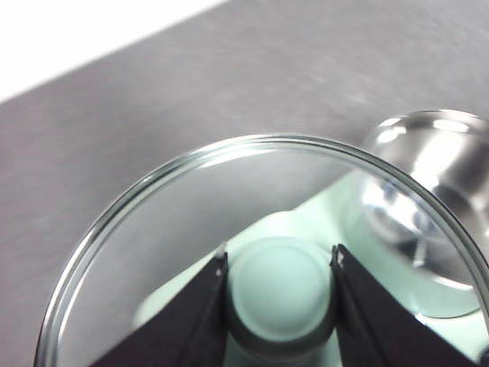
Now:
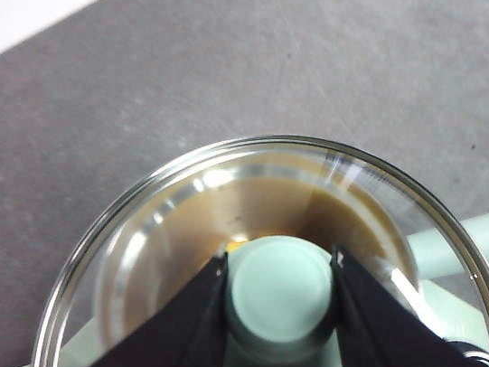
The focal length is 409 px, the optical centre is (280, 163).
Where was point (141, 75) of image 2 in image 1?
[330, 37]
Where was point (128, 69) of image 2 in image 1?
[320, 30]
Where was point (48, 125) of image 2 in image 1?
[259, 63]
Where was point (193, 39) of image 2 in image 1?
[374, 14]
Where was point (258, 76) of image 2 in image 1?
[426, 56]
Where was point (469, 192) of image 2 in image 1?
out of view
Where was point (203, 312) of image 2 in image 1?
on the gripper
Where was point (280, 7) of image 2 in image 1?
out of view
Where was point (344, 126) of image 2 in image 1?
out of view
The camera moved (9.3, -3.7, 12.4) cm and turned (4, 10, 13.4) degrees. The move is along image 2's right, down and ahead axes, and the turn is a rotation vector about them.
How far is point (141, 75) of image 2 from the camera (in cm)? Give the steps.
In image 1: (330, 37)
Lens distortion: small
Without the rotation = (330, 37) rotated by (-4, -10, -13.4) degrees = (232, 68)
Parallax in x = 232 - 141 = 91 px
Pixels from centre = 232 - 280 = -48 px
Depth = (focal length × move right - pixels from centre × move ahead) / parallax = (409 × 9.3 - (-48) × 12.4) / 91 = (3803.7 - (-595.2)) / 91 = 4398.9 / 91 = 48.3 cm
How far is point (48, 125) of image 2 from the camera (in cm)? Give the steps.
In image 1: (259, 63)
Lens distortion: small
Without the rotation = (259, 63) rotated by (-4, -10, -13.4) degrees = (168, 106)
Parallax in x = 168 - 48 = 120 px
Pixels from centre = 168 - 280 = -112 px
Depth = (focal length × move right - pixels from centre × move ahead) / parallax = (409 × 9.3 - (-112) × 12.4) / 120 = (3803.7 - (-1388.8)) / 120 = 5192.5 / 120 = 43.3 cm
